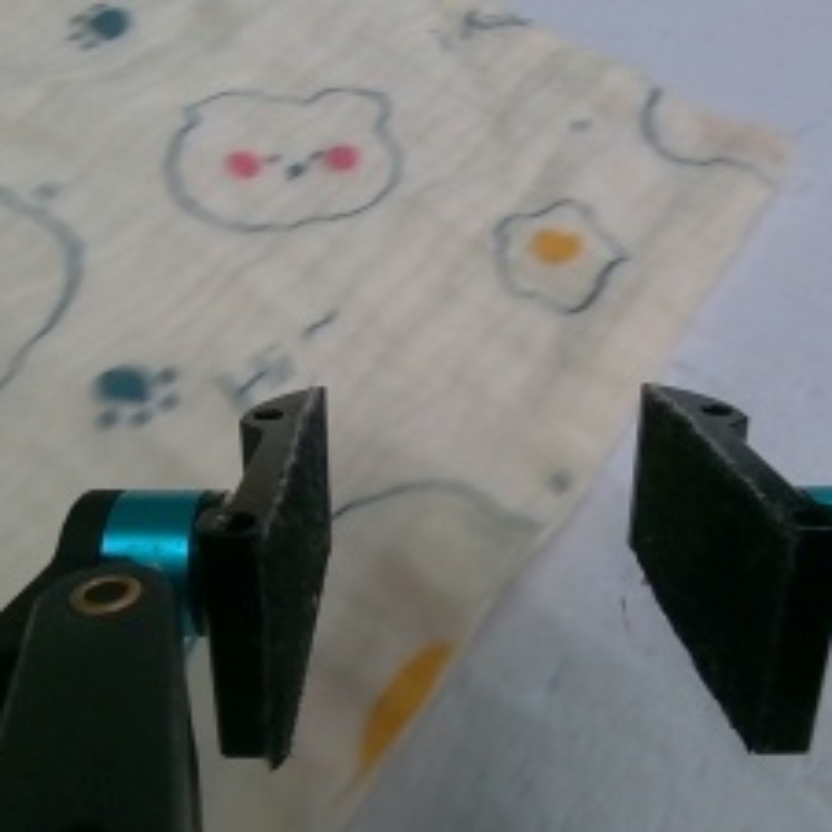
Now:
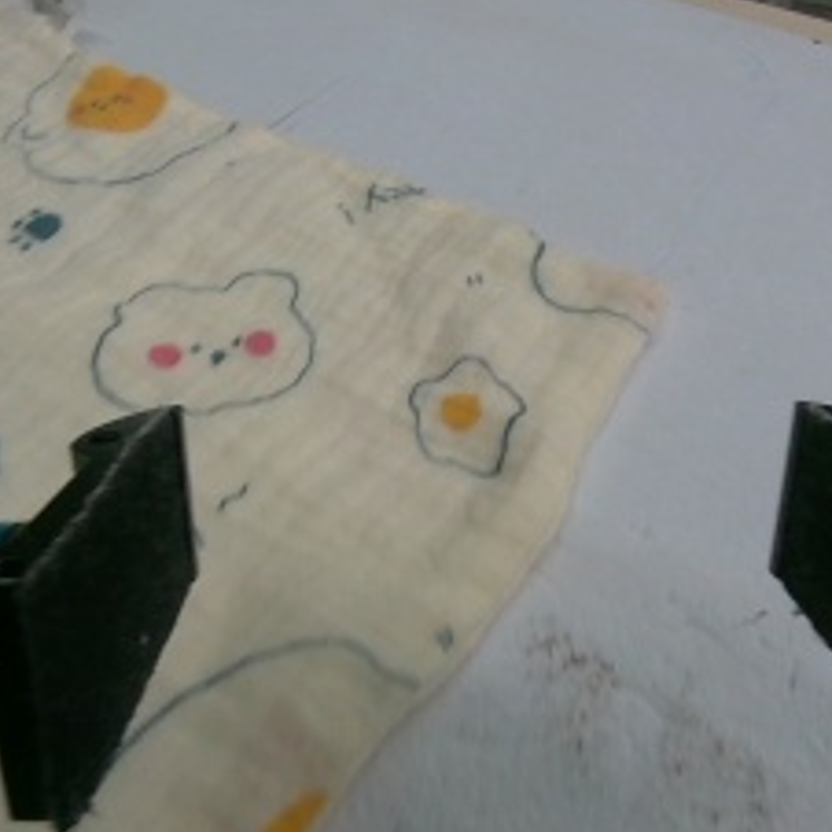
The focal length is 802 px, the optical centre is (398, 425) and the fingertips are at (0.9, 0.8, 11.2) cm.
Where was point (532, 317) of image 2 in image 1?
[642, 167]
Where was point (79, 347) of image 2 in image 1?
[153, 149]
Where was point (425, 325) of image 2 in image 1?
[523, 163]
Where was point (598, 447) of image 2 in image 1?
[716, 292]
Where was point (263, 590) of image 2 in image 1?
[357, 429]
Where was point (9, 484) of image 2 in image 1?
[92, 290]
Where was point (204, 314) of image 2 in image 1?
[284, 125]
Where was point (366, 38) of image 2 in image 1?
out of view
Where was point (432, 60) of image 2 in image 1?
out of view
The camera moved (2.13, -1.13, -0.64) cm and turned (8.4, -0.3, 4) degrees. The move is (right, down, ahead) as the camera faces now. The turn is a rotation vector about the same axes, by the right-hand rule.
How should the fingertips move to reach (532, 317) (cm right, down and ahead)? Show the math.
In image 1: (642, 167)
Lens distortion: small
Without the rotation = (642, 167) rotated by (-8.4, 0.3, -4) degrees = (624, 276)
Disparity in x = 624 - 532 = 92 px
Pixels from centre = 624 - 398 = 226 px
Depth = (focal length * move right - pixels from centre * move ahead) / disparity = (802 * 2.13 - 226 * (-0.64)) / 92 = (1708.26 - (-144.64)) / 92 = 1852.9 / 92 = 20.1 cm
Right of the camera = (x - centre x) * depth / focal length = (532 - 398) * 20.1 / 802 = 3.4 cm
Down from the camera = (y - centre y) * depth / focal length = (317 - 425) * 20.1 / 802 = -2.7 cm
From the fingertips = (right, down, depth) - fingertips = (3.4, -2.7, 20.1) - (0.9, 0.8, 11.2) = (2.5, -3.5, 8.9) cm
Between the fingers? no
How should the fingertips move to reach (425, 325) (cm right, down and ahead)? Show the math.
In image 1: (523, 163)
Lens distortion: small
Without the rotation = (523, 163) rotated by (-8.4, 0.3, -4) degrees = (509, 280)
Disparity in x = 509 - 425 = 84 px
Pixels from centre = 509 - 398 = 111 px
Depth = (focal length * move right - pixels from centre * move ahead) / disparity = (802 * 2.13 - 111 * (-0.64)) / 84 = (1708.26 - (-71.04)) / 84 = 1779.3 / 84 = 21.2 cm
Right of the camera = (x - centre x) * depth / focal length = (425 - 398) * 21.2 / 802 = 0.7 cm
Down from the camera = (y - centre y) * depth / focal length = (325 - 425) * 21.2 / 802 = -2.6 cm
From the fingertips = (right, down, depth) - fingertips = (0.7, -2.6, 21.2) - (0.9, 0.8, 11.2) = (-0.2, -3.4, 10.0) cm
Between the fingers? no
